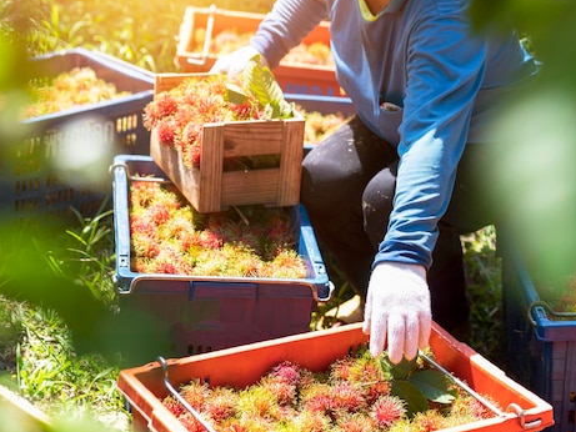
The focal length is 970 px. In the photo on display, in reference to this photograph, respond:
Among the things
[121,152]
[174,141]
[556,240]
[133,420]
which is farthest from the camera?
[121,152]

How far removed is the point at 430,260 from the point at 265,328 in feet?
1.64

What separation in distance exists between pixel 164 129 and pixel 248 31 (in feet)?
4.89

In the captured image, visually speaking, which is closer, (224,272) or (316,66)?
(224,272)

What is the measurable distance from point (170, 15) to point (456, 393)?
290 cm

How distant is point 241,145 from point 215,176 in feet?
0.35

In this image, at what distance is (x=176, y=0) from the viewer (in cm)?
474

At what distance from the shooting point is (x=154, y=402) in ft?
6.28

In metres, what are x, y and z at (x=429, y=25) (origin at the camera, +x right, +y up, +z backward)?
(0.32, 0.43, -2.21)

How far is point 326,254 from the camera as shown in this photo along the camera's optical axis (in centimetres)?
306

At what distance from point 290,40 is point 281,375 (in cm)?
121

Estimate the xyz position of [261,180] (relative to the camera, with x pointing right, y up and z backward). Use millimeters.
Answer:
(-70, 94, -2573)

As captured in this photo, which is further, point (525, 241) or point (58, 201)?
point (58, 201)

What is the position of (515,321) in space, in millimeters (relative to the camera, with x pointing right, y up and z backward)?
(584, -271, -2506)

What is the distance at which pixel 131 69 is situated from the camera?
3.50 meters

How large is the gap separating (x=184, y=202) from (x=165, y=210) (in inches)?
4.3

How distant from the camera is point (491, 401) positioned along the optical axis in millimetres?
2090

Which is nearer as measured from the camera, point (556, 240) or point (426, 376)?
point (556, 240)

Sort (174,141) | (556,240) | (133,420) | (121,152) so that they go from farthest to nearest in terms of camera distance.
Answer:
(121,152) > (174,141) > (133,420) > (556,240)

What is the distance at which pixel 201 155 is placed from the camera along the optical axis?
2.46 meters

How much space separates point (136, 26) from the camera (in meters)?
4.46

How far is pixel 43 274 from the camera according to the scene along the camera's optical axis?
0.43 metres

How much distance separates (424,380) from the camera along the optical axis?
213 centimetres
